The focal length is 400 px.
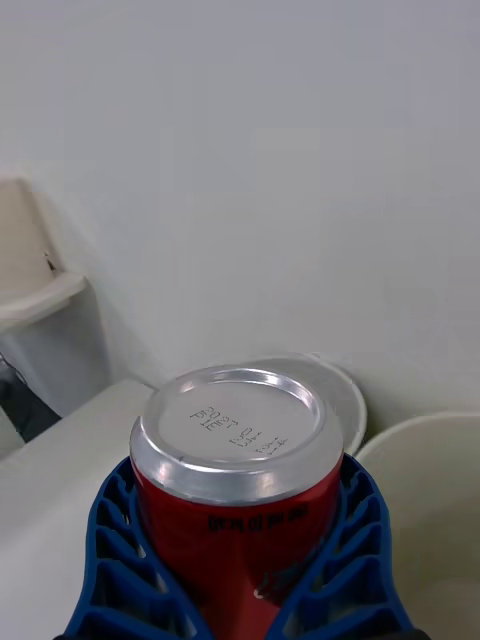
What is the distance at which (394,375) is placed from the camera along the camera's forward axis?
391mm

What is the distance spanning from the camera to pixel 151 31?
40.0 cm

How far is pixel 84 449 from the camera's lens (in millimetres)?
773

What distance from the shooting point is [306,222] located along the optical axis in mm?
378

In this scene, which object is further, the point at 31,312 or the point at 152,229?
the point at 31,312

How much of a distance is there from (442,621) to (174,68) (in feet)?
2.05

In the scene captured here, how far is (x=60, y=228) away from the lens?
32.79 inches

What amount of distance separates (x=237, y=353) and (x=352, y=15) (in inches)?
16.19

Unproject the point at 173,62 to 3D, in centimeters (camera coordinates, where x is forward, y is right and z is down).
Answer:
(39.8, -6.4, -26.7)

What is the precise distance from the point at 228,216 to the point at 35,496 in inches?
23.81

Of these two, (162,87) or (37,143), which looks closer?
(162,87)

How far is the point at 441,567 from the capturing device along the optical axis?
0.40 metres

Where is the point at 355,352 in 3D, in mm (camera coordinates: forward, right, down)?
(415, 126, 31)

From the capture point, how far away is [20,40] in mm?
593

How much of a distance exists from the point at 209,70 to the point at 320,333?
288 millimetres

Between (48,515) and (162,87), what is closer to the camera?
(162,87)

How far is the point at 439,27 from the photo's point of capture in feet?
0.78
